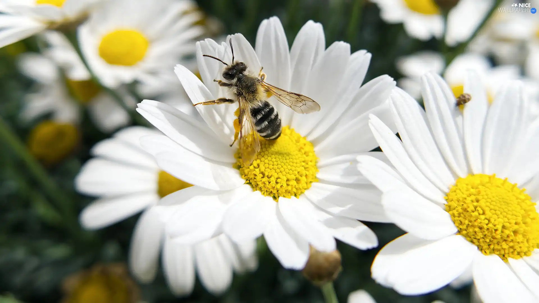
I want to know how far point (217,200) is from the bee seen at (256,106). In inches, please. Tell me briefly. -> Straight-line distance, point (217,200) to the bee seen at (256,106): 0.7 in.
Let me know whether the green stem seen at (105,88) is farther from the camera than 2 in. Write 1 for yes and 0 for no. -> 1
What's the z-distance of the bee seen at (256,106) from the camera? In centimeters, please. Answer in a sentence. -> In camera coordinates, the bee seen at (256,106) has a depth of 9.0 cm.
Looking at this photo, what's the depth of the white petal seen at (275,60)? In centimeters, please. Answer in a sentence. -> From where the picture was taken, the white petal seen at (275,60) is about 8.7 cm away.
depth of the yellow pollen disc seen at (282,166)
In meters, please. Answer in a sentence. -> The range from the camera to the yellow pollen disc seen at (282,166) is 0.086 m.
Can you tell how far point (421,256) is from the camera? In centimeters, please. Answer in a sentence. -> From where the picture was taken, point (421,256) is about 7.4 cm away.
